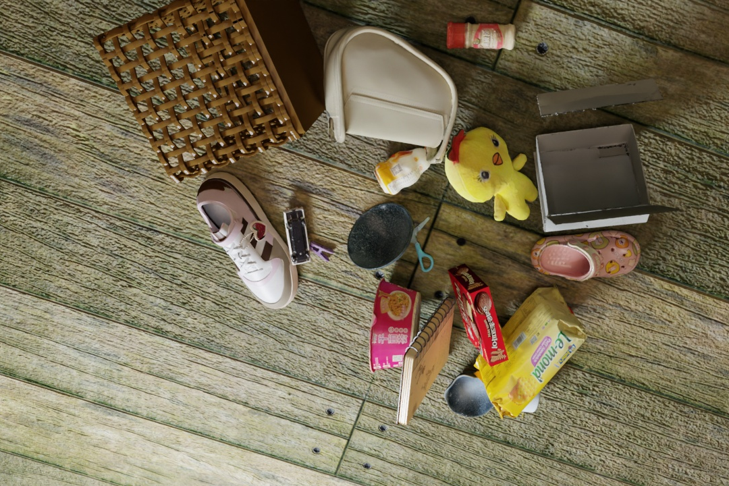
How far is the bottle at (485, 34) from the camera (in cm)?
99.0
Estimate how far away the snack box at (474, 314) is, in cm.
115.8
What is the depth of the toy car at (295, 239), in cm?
117.8
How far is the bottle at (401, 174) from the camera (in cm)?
108.8
